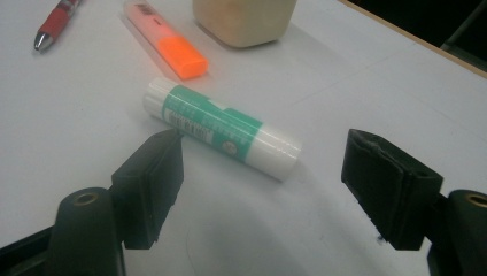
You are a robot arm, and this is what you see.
For the orange highlighter near column 167, row 38 to end up at the beige square cup near column 245, row 18, does it shift right or left?
right
Is the green-and-white glue stick near column 222, row 128 narrow enough to fit between fingers that open to 5 centimetres? Reply YES or NO.
YES
Which direction on screen, down or up, brings the green-and-white glue stick near column 222, row 128 to the beige square cup near column 245, row 18?
up
